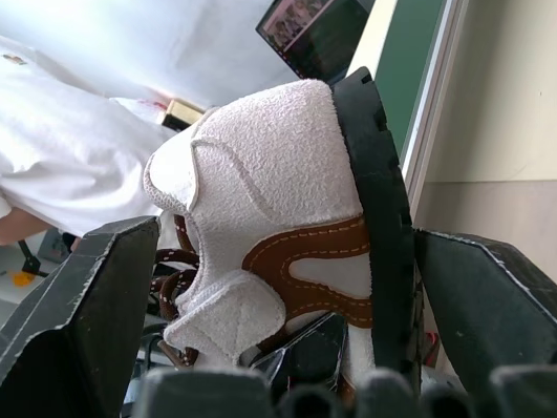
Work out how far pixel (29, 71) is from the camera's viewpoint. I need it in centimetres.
85.9
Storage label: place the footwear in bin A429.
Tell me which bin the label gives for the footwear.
The footwear goes in bin A429.
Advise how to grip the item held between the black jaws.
Hold it firmly but gently across the sole and upper so the soft pale material isn't crushed or marked.
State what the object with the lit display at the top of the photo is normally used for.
Viewing images or information
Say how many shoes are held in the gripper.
There is one shoe in the gripper.
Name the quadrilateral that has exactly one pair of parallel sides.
A trapezium (trapezoid)
